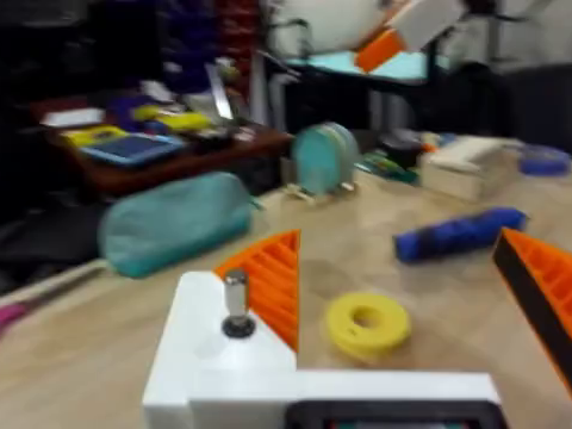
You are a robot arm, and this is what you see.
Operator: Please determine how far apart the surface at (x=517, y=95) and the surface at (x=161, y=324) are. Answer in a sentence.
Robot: I'd say 124.1 cm.
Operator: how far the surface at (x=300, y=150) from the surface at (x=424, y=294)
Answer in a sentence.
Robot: They're about 37.5 cm apart.
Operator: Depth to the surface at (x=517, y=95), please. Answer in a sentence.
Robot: I'd estimate 128.6 cm.
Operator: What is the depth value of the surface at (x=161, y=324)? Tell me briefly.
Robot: Approximately 50.5 cm.
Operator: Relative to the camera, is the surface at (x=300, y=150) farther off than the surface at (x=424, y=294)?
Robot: yes
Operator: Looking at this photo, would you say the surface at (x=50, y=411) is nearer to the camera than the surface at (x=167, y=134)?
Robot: yes
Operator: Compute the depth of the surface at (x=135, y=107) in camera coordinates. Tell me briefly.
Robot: 184.3 cm, roughly.
